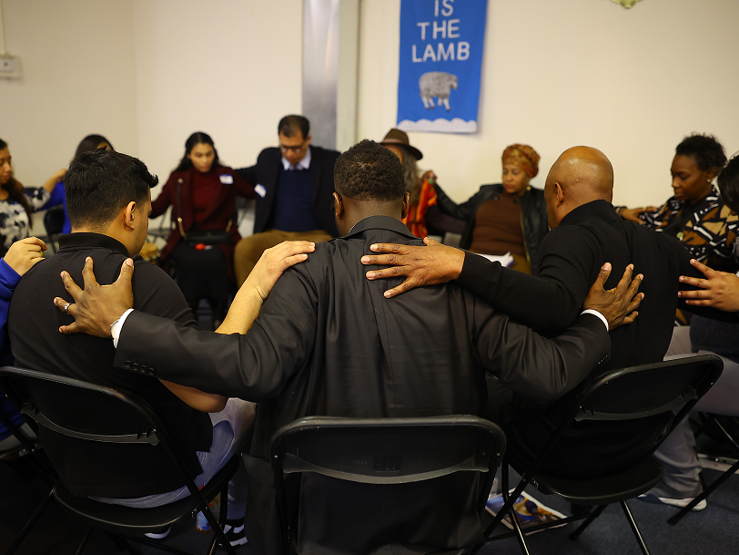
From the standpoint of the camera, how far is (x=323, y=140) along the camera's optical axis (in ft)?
15.8

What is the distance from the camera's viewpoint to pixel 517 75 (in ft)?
13.8

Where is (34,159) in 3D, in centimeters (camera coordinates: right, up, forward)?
(-320, 112, 532)

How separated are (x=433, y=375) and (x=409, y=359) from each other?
3.0 inches

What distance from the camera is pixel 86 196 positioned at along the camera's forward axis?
5.13 ft

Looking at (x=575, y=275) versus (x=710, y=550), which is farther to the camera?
(x=710, y=550)

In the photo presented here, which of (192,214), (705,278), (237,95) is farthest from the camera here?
(237,95)

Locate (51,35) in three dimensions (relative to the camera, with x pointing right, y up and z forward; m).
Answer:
(-2.99, 2.27, 5.25)

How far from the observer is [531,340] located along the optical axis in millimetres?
1435

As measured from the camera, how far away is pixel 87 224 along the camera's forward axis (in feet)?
5.19

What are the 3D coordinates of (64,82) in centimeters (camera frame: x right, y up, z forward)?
(-295, 188, 540)

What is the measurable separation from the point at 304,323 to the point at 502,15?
3621 mm

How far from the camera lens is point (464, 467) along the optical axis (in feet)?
4.32

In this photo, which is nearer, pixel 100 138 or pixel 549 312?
pixel 549 312

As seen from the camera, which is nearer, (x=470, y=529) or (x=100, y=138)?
(x=470, y=529)

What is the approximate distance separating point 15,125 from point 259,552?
17.0ft

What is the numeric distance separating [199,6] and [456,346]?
5143 mm

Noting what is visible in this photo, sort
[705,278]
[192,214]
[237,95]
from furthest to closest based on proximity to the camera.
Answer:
1. [237,95]
2. [192,214]
3. [705,278]

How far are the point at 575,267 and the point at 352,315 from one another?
70cm

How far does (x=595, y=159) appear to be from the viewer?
6.38ft

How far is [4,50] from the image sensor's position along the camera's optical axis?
16.4ft

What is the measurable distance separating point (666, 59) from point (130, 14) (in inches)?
196

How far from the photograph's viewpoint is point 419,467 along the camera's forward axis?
129 centimetres
